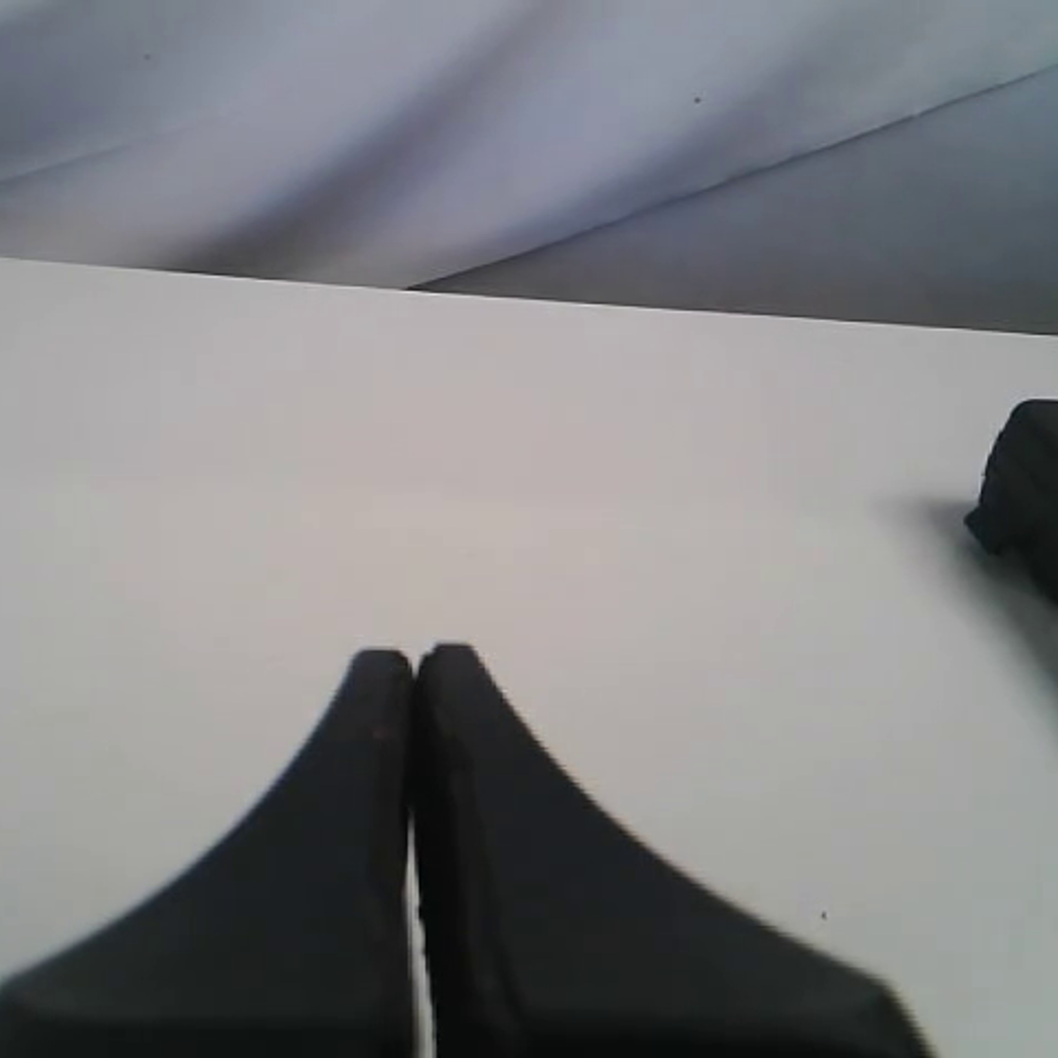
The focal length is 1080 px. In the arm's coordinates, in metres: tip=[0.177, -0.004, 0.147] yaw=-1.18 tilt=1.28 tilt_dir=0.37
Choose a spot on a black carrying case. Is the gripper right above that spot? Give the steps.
Black carrying case: pixel (1054, 490)
Going straight down, the gripper lands: below the image
Gap right in the image: about 0.264 m
Gap up in the image: about 0.263 m
Image right, in the arm's axes = (cos(yaw), sin(yaw)) = (cos(-1.18), sin(-1.18)) = (0.381, -0.925)
Image up, in the arm's axes = (-sin(yaw), cos(yaw)) = (0.925, 0.381)
Move = gap right * image right + gap up * image up = 0.264 * (0.381, -0.925) + 0.263 * (0.925, 0.381) = (0.344, -0.144) m
Goal = tip + move = (0.177, -0.004) + (0.344, -0.144) = (0.521, -0.148) m
Distance to move = sqrt(0.344^2 + (-0.144)^2) = 0.373 m
Lined up (within 0.02 m)? 0.373 >= 0.02, so no
